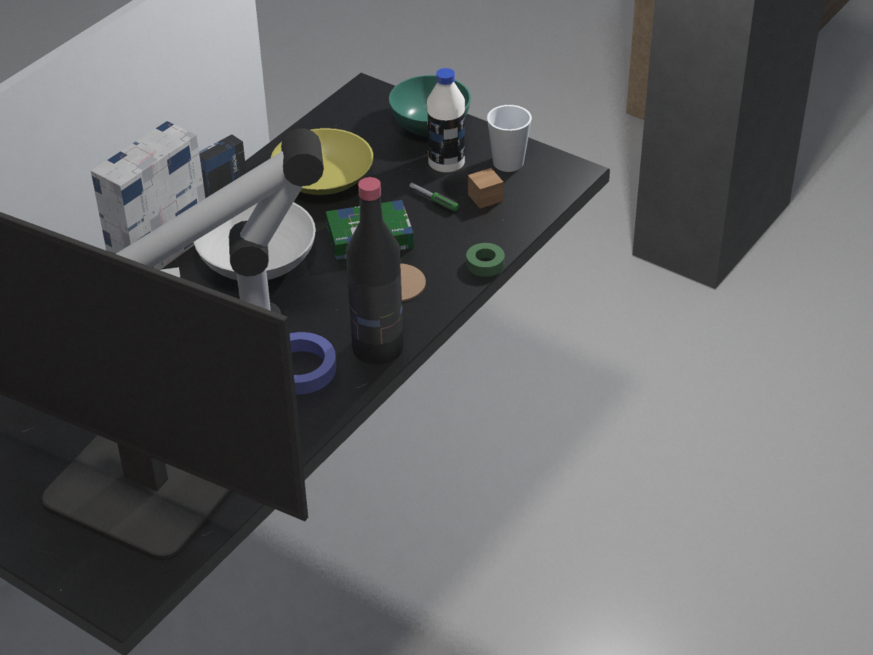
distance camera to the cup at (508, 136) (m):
2.6
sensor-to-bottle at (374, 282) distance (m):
2.2
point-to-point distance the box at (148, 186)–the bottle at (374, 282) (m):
0.4
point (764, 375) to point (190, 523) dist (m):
1.7
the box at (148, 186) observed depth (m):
2.4
